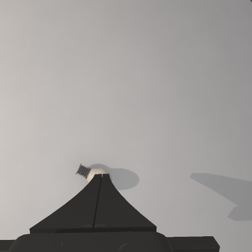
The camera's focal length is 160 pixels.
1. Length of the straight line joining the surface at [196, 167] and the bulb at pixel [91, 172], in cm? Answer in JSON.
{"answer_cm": 15.2}
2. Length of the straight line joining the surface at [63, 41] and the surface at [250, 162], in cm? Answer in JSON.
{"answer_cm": 34.0}
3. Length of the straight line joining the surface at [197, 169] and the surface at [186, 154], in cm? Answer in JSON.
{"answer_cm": 2.6}
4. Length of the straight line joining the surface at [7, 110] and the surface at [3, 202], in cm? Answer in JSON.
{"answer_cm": 10.8}
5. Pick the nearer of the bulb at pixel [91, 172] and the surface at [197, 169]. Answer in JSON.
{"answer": "bulb at pixel [91, 172]"}
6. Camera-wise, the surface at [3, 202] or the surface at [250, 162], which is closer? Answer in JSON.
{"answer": "surface at [3, 202]"}
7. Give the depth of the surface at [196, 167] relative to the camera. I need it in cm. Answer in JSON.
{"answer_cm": 23.6}
